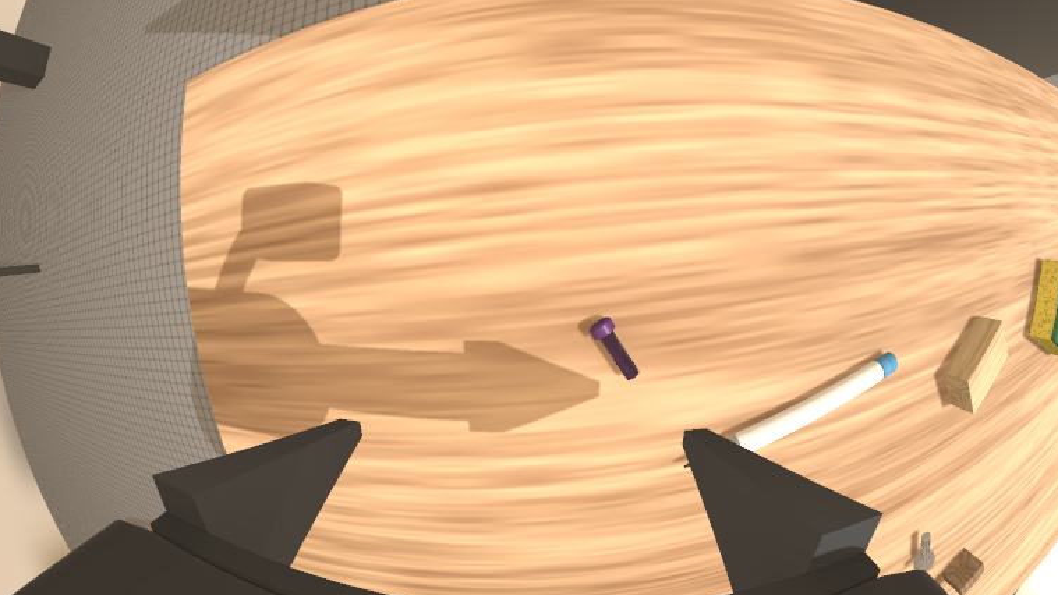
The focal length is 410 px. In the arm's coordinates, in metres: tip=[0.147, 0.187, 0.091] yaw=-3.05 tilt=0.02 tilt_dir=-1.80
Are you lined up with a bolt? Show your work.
Bolt: pixel (614, 346)
Where the gripper would land: (525, 390)
Gap right in the picture ≈ 0.033 m
Gap up in the picture ≈ 0.020 m
Picture right, in the arm's axes = (cos(yaw), sin(yaw)) = (cos(-3.05), sin(-3.05)) = (-0.996, -0.091)
Picture up, in the arm's axes = (-sin(yaw), cos(yaw)) = (0.091, -0.996)
Move = gap right * picture right + gap up * picture up = 0.033 * (-0.996, -0.091) + 0.020 * (0.091, -0.996) = (-0.031, -0.023) m
New position = tip + move = (0.147, 0.187) + (-0.031, -0.023) = (0.116, 0.164) m
Distance to move = sqrt((-0.031)^2 + (-0.023)^2) = 0.039 m
Lined up (within 0.02 m)? 0.039 >= 0.02, so no
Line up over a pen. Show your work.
Pen: pixel (816, 404)
Where the gripper would land: (525, 390)
Gap right in the picture ≈ 0.126 m
Gap up in the picture ≈ -0.012 m
Picture right, in the arm's axes = (cos(yaw), sin(yaw)) = (cos(-3.05), sin(-3.05)) = (-0.996, -0.091)
Picture up, in the arm's axes = (-sin(yaw), cos(yaw)) = (0.091, -0.996)
Move = gap right * picture right + gap up * picture up = 0.126 * (-0.996, -0.091) + (-0.012) * (0.091, -0.996) = (-0.127, 0.000) m
New position = tip + move = (0.147, 0.187) + (-0.127, 0.000) = (0.020, 0.187) m
Distance to move = sqrt((-0.127)^2 + 0.000^2) = 0.127 m
Lined up already (within 0.02 m)? 0.127 >= 0.02, so no
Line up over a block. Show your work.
Block: pixel (975, 364)
Where the gripper would land: (525, 390)
Gap right in the picture ≈ 0.254 m
Gap up in the picture ≈ -0.005 m (measured in the arm's xy plane; from this camera angle, the point appears above the landing spot)
Picture right, in the arm's axes = (cos(yaw), sin(yaw)) = (cos(-3.05), sin(-3.05)) = (-0.996, -0.091)
Picture up, in the arm's axes = (-sin(yaw), cos(yaw)) = (0.091, -0.996)
Move = gap right * picture right + gap up * picture up = 0.254 * (-0.996, -0.091) + (-0.005) * (0.091, -0.996) = (-0.253, -0.018) m
New position = tip + move = (0.147, 0.187) + (-0.253, -0.018) = (-0.106, 0.169) m
Distance to move = sqrt((-0.253)^2 + (-0.018)^2) = 0.254 m
Lined up already (within 0.02 m)? 0.254 >= 0.02, so no
